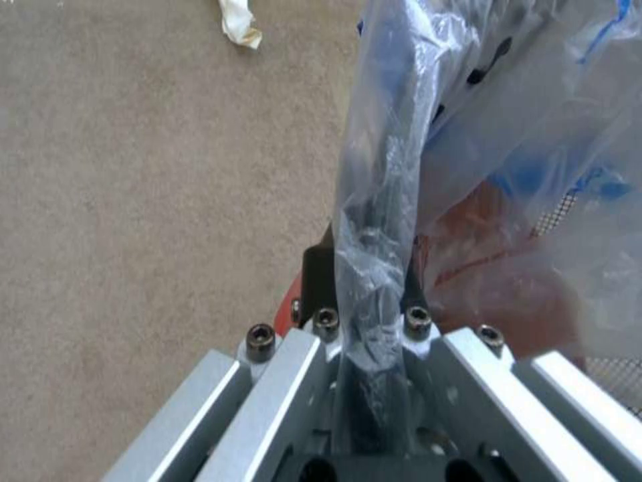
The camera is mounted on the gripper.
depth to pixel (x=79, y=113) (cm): 49
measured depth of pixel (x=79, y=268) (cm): 42
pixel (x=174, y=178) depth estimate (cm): 49
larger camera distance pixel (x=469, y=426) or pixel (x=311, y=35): pixel (x=311, y=35)
